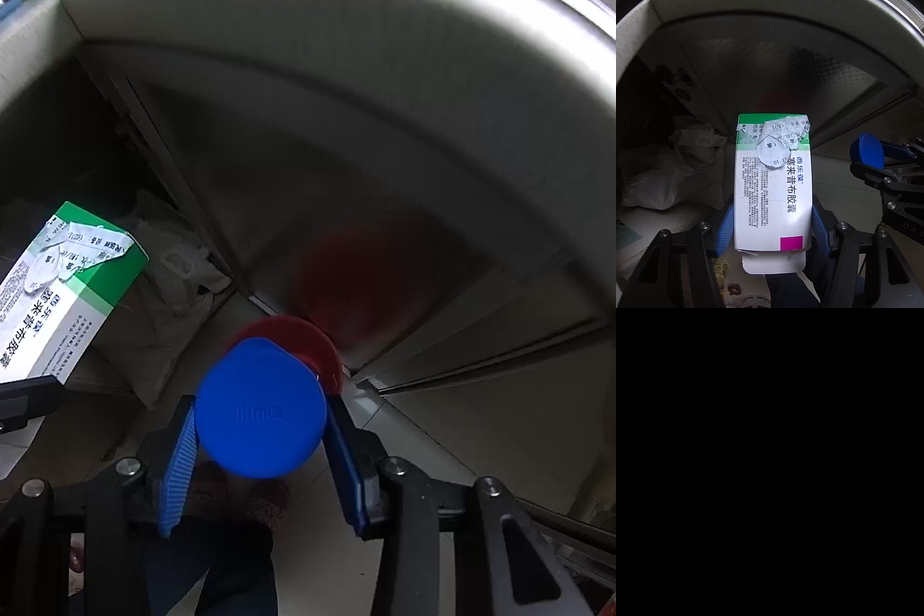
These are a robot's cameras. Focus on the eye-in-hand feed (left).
distance camera the round blue cap at column 262, row 407
Measure in cm.
9.6 cm

distance camera the spot at column 167, row 305
Measure in cm.
60.4 cm

distance camera the spot at column 187, row 438
Measure in cm.
8.5 cm

distance camera the spot at column 153, row 257
Measure in cm.
52.6 cm

distance camera the spot at column 161, row 301
Measure in cm.
60.1 cm

distance camera the spot at column 116, row 88
Measure in cm.
17.0 cm

What is the depth separation between the spot at column 148, row 448 and the spot at column 243, row 390, the farther of the two? Measure in cm.
2.4 cm

